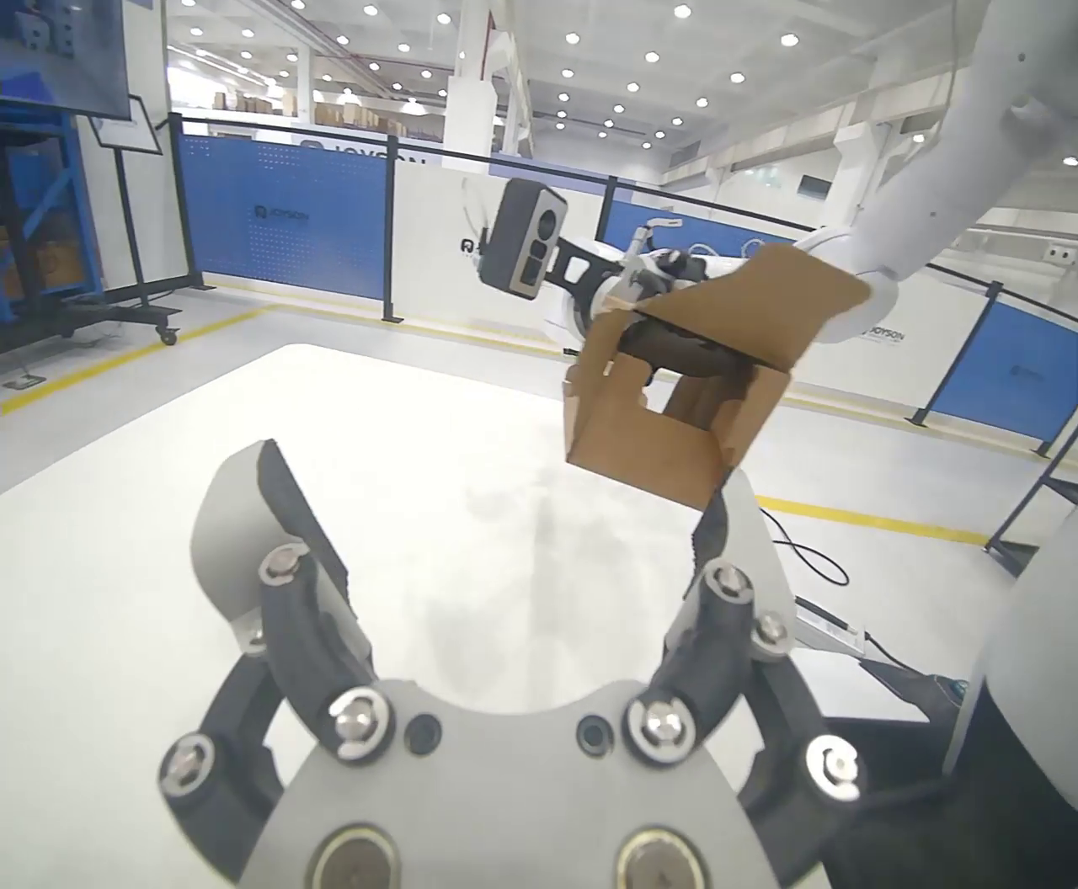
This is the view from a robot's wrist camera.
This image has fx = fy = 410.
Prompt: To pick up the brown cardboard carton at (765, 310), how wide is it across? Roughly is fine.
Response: 8 centimetres.

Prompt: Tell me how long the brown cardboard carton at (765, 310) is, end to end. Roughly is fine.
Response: 12 centimetres.

